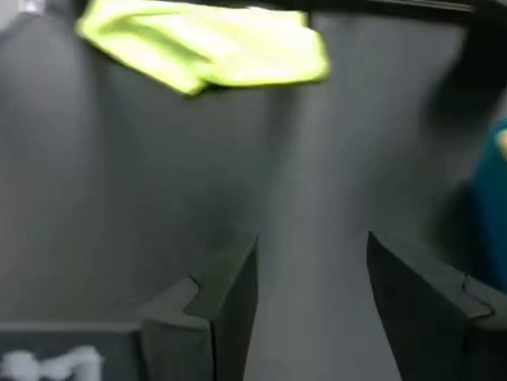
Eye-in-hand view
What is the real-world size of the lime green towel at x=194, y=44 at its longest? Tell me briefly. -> In real life, the lime green towel at x=194, y=44 is about 12.3 inches long.
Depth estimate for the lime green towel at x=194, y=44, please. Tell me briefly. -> From the viewpoint of this photo, the lime green towel at x=194, y=44 is 16.4 inches away.
